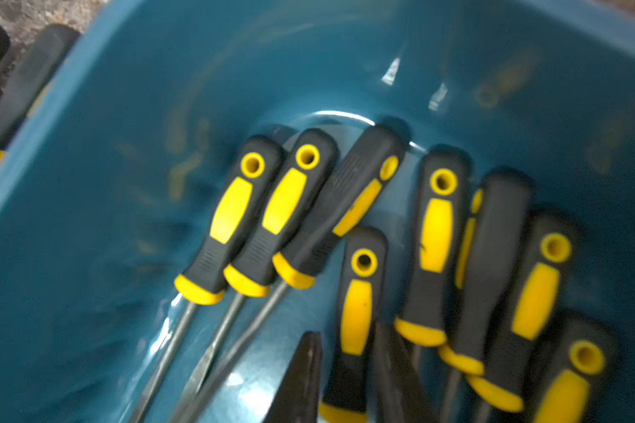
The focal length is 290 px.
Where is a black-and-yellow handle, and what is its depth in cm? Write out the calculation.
Position in the image: (305, 170)
Endpoints: (240, 292), (324, 132)
Size in the image = √((324 - 240)² + (292 - 132)²) = 181 px
Actual size ≈ 6.1 cm
Distance = focal length × actual size / size in the image = 290 × 6.1 / 181 = 9.8 cm
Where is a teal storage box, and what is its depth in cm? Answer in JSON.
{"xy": [277, 31], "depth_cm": 7.8}
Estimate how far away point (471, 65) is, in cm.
6.8
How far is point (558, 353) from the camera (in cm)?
8.9
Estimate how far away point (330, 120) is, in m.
0.112
